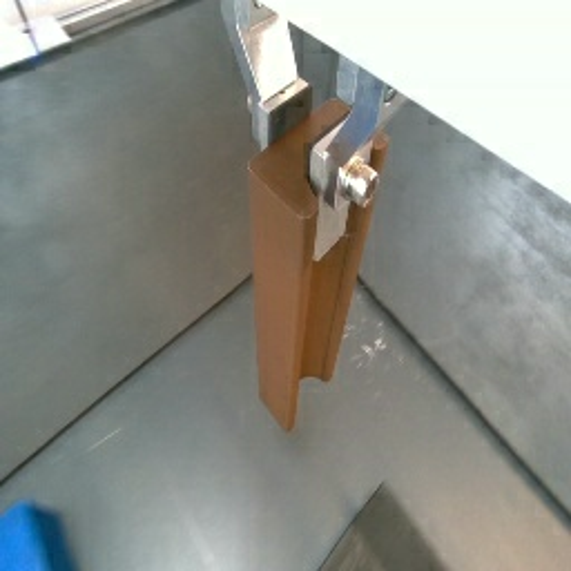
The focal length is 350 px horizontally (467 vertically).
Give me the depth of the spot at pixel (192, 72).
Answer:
about 33.9 cm
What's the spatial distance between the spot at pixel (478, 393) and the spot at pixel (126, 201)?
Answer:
about 35.8 cm
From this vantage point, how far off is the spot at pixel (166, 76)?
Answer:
about 32.7 cm
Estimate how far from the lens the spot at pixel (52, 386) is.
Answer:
about 30.3 cm
